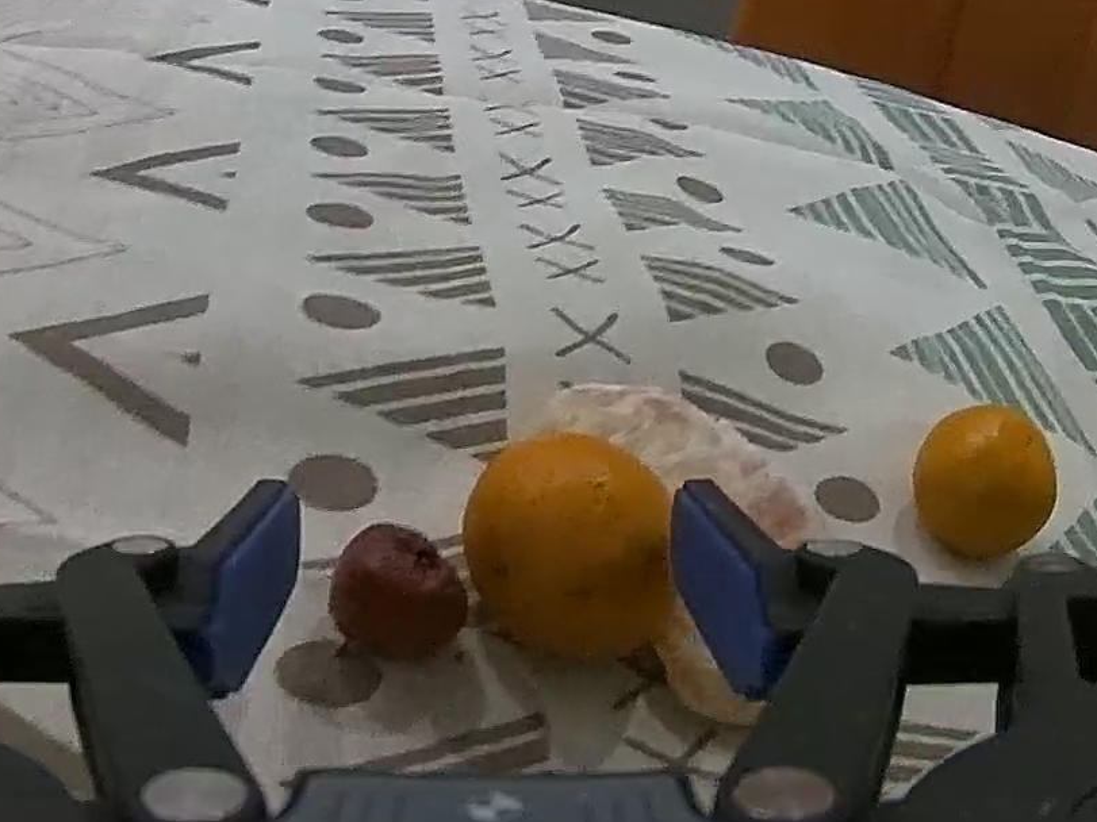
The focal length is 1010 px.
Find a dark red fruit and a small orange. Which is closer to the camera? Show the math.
Dark red fruit: at (397, 591), depth ≈ 16.7 cm
Small orange: at (985, 479), depth ≈ 21.7 cm
Depths: 16.7 < 21.7
Closer: dark red fruit
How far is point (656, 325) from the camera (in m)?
0.267
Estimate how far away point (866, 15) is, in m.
0.714
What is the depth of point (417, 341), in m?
0.240
